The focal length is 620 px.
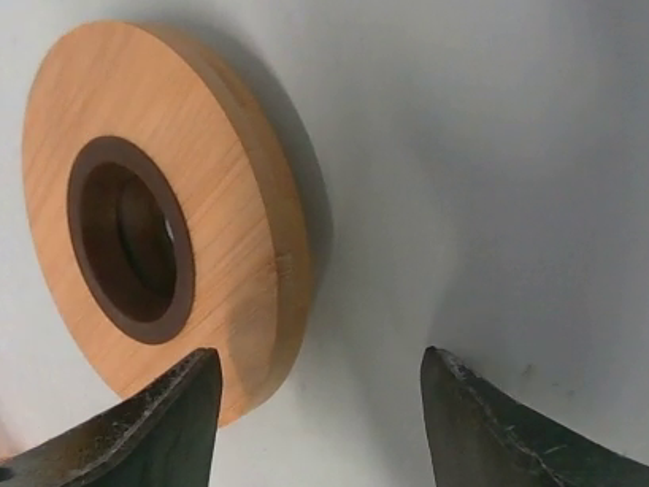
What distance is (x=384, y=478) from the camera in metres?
0.166

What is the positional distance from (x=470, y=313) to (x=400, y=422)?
3.9 centimetres

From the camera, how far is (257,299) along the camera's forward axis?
5.91 inches

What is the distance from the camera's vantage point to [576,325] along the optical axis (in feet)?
0.402

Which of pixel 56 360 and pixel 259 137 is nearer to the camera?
pixel 259 137

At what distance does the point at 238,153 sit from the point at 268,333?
0.143 feet

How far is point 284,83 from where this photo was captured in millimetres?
159

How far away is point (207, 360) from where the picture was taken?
13.7 centimetres

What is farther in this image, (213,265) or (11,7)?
(11,7)

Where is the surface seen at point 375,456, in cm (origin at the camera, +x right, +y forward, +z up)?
(1.4, 16.7, -5.8)

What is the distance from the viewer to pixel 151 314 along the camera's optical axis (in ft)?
0.608

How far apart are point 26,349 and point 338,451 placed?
0.206 m

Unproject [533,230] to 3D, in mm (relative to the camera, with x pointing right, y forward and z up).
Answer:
(42, 124, 2)

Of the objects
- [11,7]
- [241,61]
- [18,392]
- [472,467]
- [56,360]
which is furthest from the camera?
[18,392]

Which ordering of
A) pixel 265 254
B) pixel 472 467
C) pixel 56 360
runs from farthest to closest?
pixel 56 360 → pixel 265 254 → pixel 472 467

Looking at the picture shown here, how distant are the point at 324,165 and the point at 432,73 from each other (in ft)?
0.120

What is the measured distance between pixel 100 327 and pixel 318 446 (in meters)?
0.082

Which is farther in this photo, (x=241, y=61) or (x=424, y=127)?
(x=241, y=61)

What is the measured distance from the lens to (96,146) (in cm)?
17.8

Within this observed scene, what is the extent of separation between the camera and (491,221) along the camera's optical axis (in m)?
0.130

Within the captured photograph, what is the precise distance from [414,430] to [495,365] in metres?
0.032

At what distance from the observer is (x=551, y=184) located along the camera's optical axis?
0.120 m

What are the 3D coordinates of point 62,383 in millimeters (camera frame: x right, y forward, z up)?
(-125, 291, -67)
